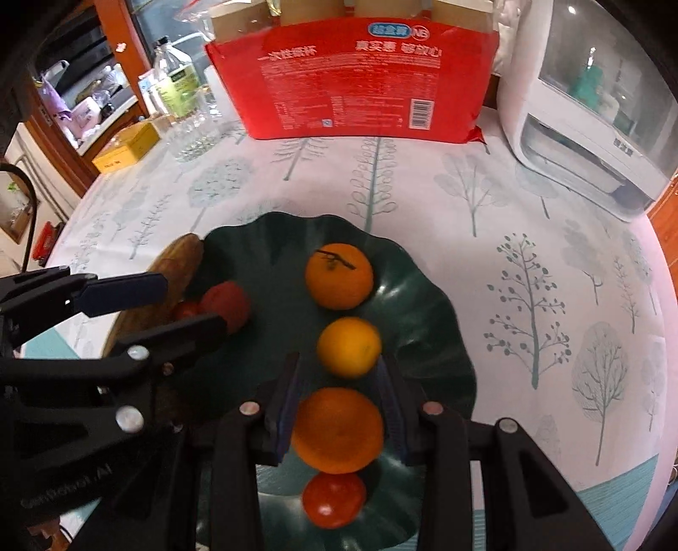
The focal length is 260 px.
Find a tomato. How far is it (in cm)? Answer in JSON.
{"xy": [334, 499], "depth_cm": 9.8}
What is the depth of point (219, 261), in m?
0.179
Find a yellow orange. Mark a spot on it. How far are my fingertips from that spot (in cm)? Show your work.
Where the fingertips would meet: at (342, 362), depth ~ 12.9 cm
Yellow orange: at (349, 347), depth ~ 12.5 cm
Forward = object depth - fingertip depth = 12.5 - 12.9 = -0.4 cm
Right of the fingertips ~ 0.3 cm
Down from the fingertips ~ -0.9 cm
Total distance = sqrt(forward**2 + right**2 + down**2) = sqrt((-0.4)**2 + 0.3**2 + (-0.9)**2) = 1.0 cm
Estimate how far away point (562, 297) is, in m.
0.158
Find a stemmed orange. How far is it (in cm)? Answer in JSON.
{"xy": [339, 276], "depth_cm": 14.3}
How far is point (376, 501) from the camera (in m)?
0.107
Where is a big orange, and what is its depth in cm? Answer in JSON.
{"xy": [337, 429], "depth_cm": 10.6}
